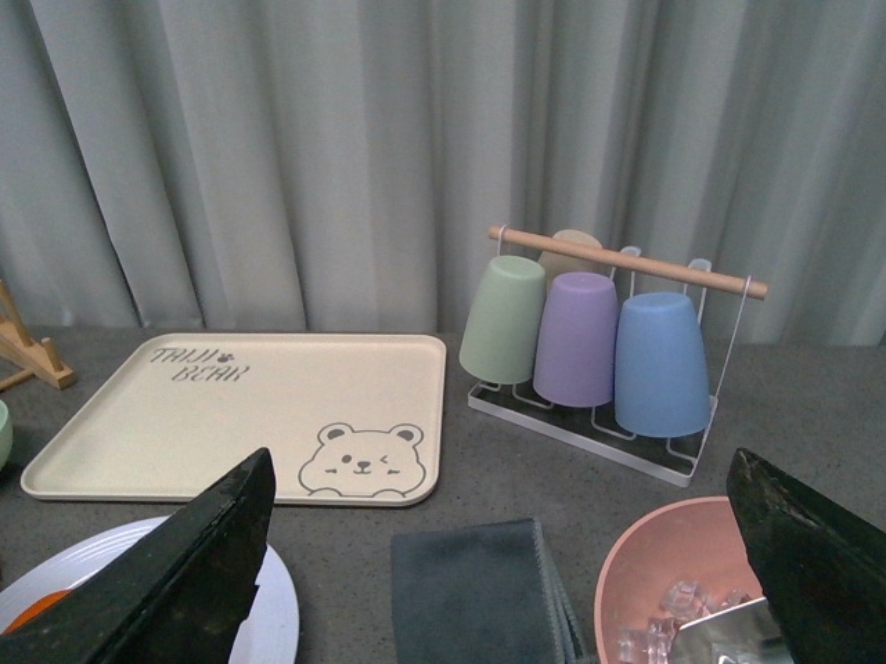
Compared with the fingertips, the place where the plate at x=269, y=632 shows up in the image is lower.
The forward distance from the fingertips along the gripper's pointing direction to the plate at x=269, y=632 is 13.2 cm.
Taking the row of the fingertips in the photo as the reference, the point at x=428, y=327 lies above it.
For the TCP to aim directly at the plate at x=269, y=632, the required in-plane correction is 12.0 cm to the left and 26.9 cm down.
